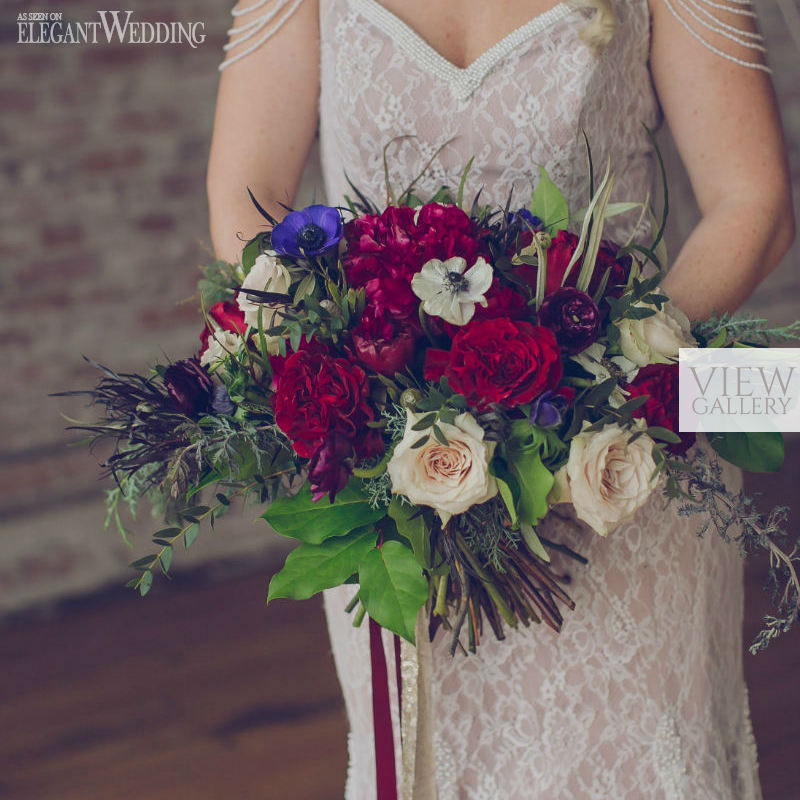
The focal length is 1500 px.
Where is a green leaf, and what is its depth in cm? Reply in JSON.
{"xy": [321, 514], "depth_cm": 111.6}
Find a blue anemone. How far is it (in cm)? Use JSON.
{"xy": [307, 232], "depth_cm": 109.5}
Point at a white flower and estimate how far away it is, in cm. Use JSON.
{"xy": [608, 475], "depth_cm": 107.4}
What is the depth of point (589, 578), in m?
1.286
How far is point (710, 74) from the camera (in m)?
1.314
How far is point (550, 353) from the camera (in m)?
1.047
